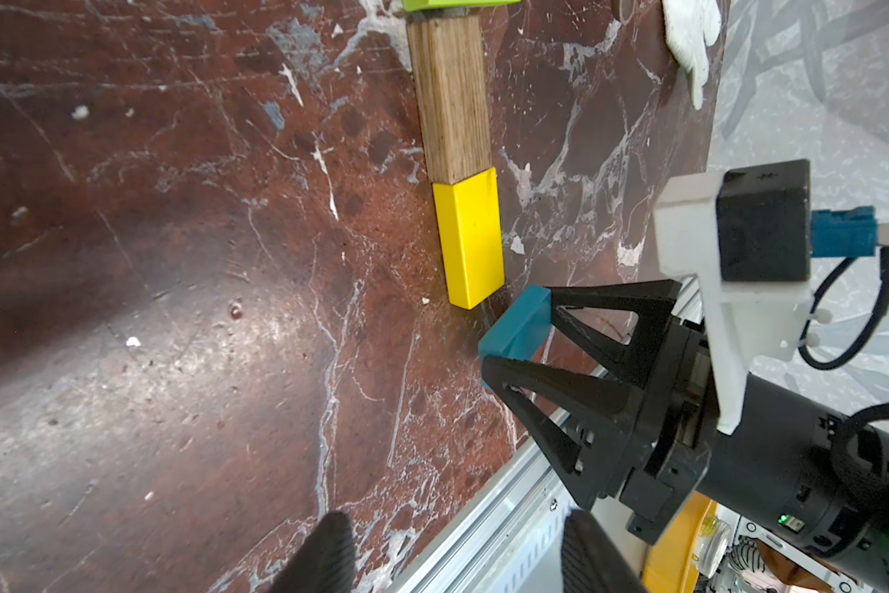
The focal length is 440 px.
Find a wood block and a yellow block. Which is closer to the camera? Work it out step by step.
Wood block: pixel (445, 40), depth ≈ 17.1 cm
Yellow block: pixel (467, 205), depth ≈ 20.2 cm
Compare the depths: 17.1 < 20.2
Answer: wood block
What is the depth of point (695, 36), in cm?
38.2
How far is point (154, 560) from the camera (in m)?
0.146
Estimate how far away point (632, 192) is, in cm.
38.0
